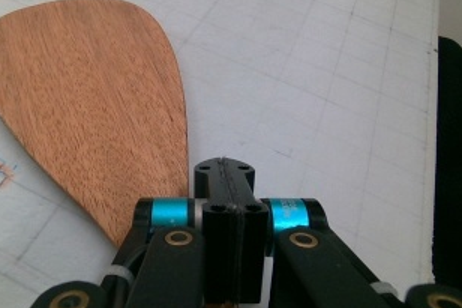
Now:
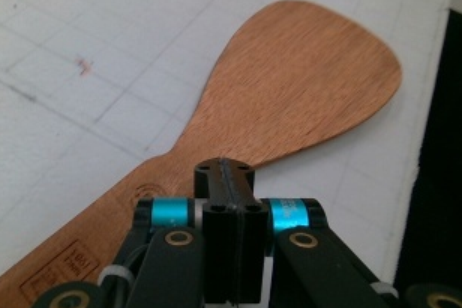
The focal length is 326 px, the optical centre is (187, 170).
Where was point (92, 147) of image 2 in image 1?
[10, 306]
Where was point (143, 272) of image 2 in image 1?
on the gripper
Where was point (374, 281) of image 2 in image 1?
on the gripper
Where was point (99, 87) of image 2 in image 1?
[24, 204]
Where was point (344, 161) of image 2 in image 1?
hidden
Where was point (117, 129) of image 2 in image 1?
[47, 270]
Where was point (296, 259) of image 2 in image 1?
on the gripper
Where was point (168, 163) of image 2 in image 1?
out of view
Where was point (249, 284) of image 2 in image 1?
on the gripper
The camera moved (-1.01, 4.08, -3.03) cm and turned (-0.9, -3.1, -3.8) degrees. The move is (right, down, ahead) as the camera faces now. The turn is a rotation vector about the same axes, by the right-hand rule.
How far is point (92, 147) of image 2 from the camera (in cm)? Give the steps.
In image 1: (10, 306)
Lens distortion: small
Without the rotation = (10, 306) rotated by (0.9, 3.1, 3.8) degrees = (25, 285)
Disparity in y = 285 - 147 = 138 px
Pixels from centre = 285 - 170 = 115 px
Depth = (focal length × move down - pixels from centre × move ahead) / disparity = (326 × 4.08 - 115 × (-3.03)) / 138 = (1330.08 - (-348.45)) / 138 = 1678.53 / 138 = 12.2 cm
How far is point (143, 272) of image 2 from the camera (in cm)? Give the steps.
In image 1: it moves with the camera, so can't triangulate
Depth by eye ≈ 5.9 cm
